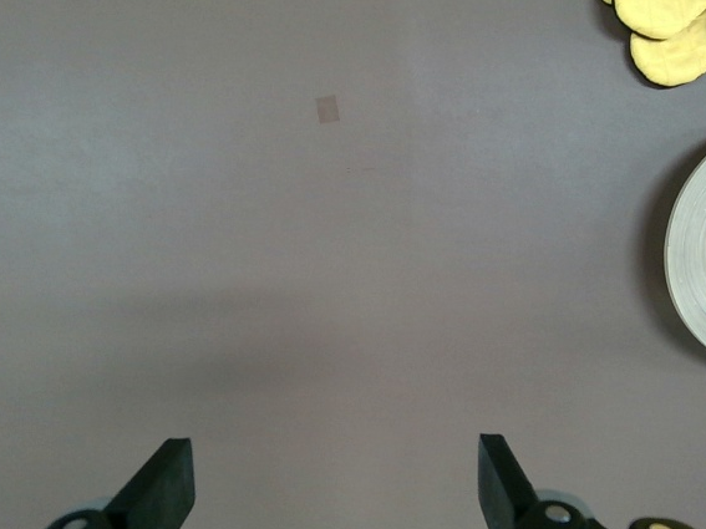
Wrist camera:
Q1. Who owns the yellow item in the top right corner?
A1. The photo can't tell us.

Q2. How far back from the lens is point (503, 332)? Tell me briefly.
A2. 0.588 meters, roughly.

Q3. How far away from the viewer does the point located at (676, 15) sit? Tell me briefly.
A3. Around 0.507 meters.

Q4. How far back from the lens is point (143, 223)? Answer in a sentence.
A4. Point (143, 223) sits about 0.593 meters away.

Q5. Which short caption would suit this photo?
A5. Mostly bare grey surface below a gripper

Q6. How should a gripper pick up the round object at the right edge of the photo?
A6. Move right until all of it is in view, then grip it gently by its rim.

